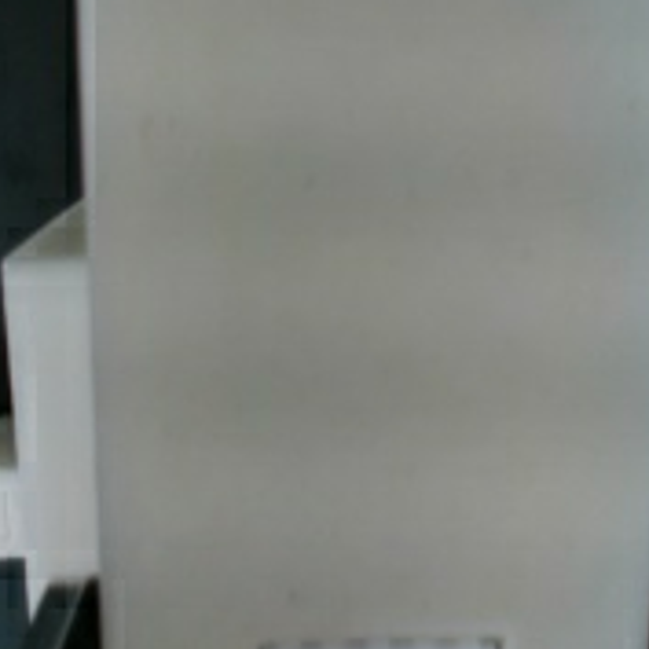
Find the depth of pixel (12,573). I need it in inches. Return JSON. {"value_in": 10.0}
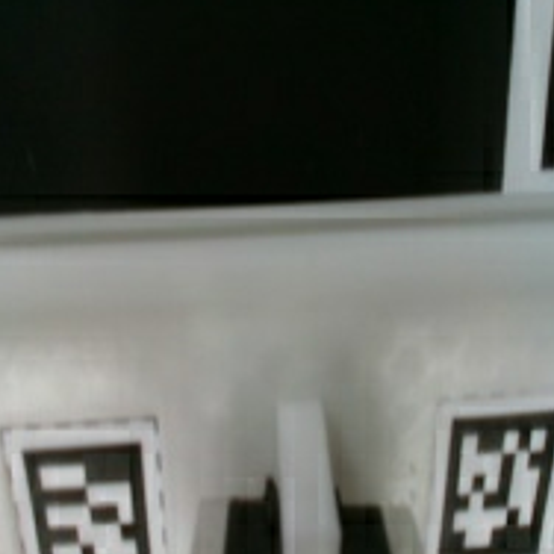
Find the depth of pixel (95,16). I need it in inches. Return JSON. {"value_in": 4.4}
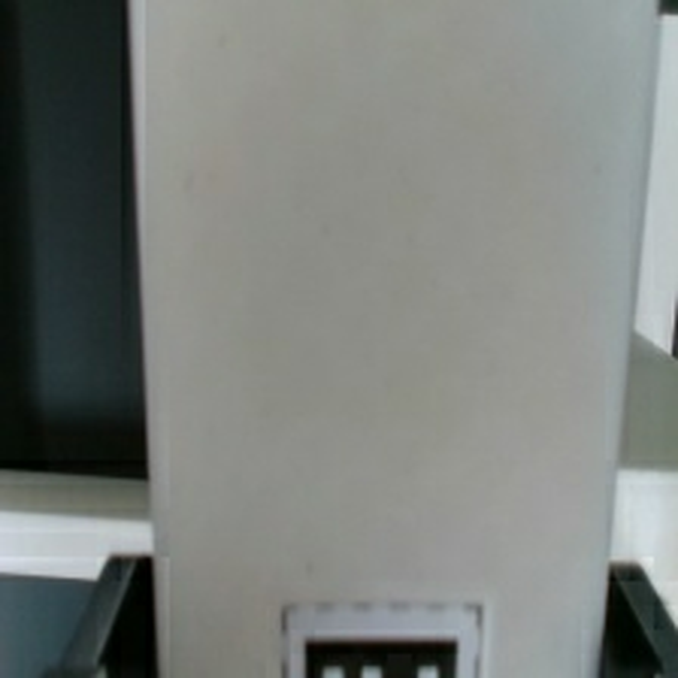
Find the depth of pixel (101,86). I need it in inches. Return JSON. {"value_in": 9.7}
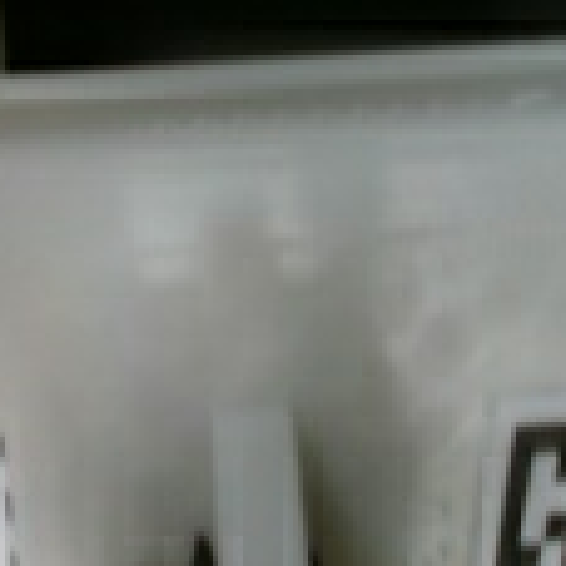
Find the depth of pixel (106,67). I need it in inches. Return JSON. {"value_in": 4.9}
